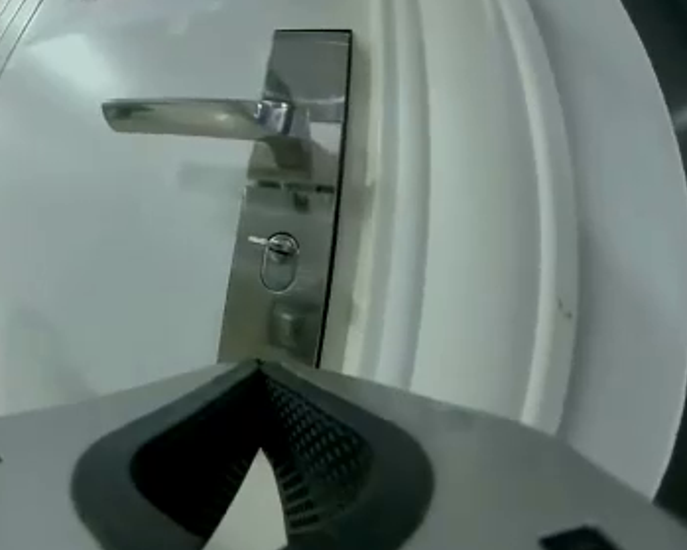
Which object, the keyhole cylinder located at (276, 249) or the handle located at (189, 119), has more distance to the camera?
the keyhole cylinder
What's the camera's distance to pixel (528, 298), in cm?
16.0 cm
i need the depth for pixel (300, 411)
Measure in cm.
9.0 cm
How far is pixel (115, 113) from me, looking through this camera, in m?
0.129 m
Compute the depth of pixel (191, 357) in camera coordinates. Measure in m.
0.195 m
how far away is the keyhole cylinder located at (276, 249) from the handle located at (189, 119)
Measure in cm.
10.0 cm
